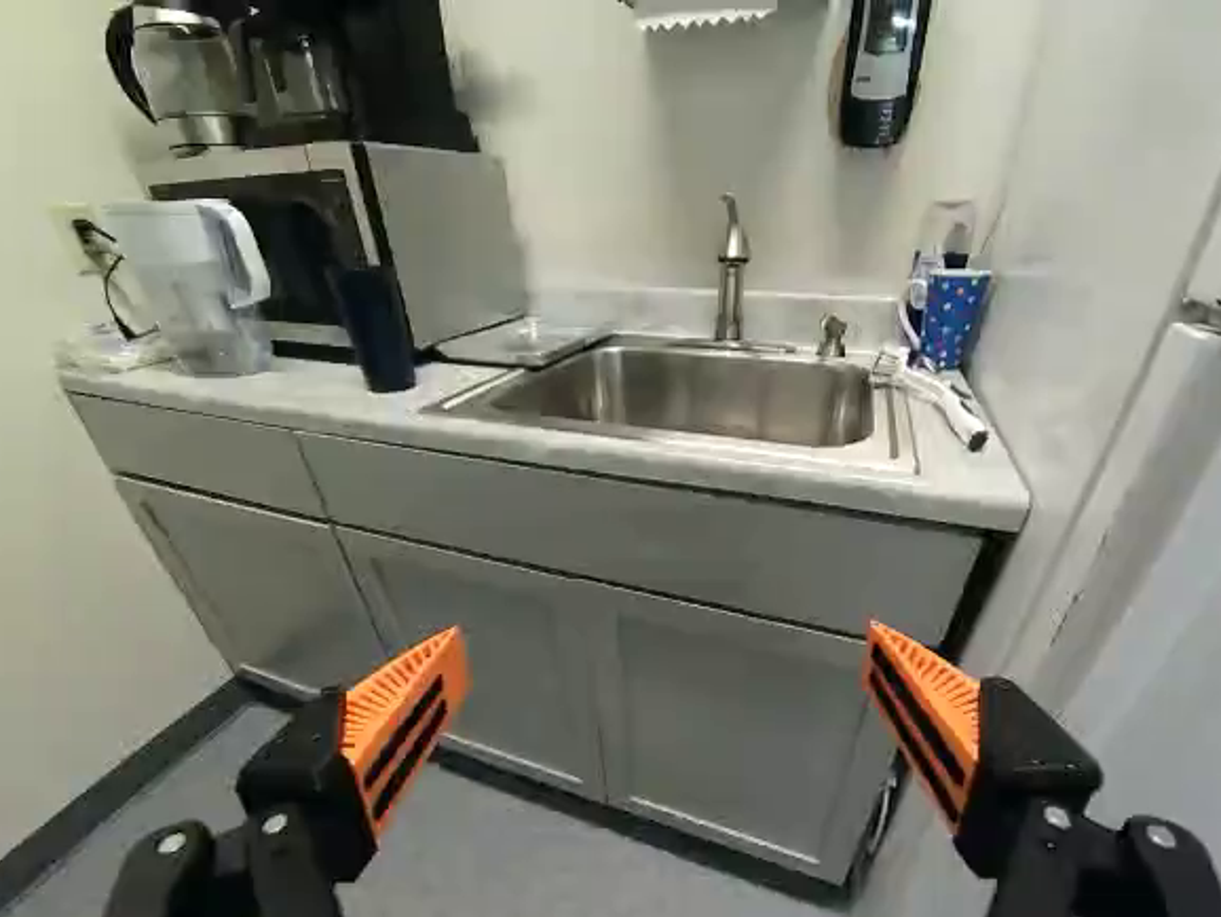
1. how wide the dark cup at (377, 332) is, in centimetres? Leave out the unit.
7.6
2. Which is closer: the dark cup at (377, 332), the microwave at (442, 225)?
dark cup
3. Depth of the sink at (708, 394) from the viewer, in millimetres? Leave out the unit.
929
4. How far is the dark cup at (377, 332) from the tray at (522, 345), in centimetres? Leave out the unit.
28.2
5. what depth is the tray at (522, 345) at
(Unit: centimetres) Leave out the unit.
93.5
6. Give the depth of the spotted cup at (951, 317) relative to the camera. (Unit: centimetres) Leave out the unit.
75.2
